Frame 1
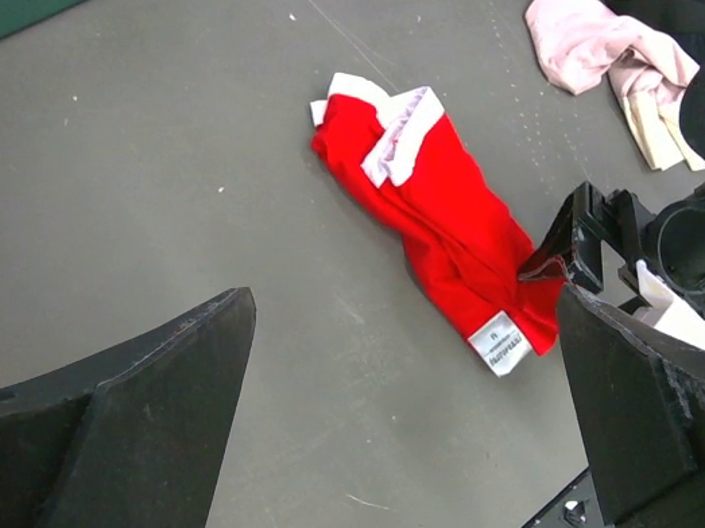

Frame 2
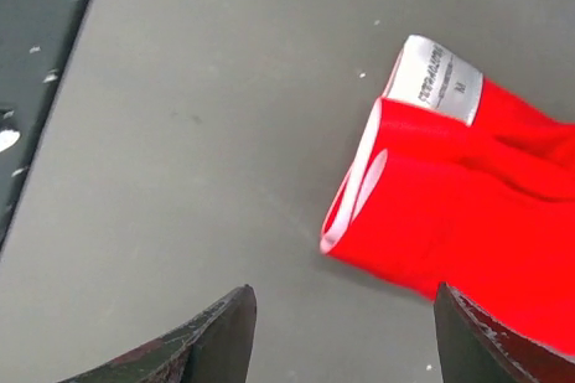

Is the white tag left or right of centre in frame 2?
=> right
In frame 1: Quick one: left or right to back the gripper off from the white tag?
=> left
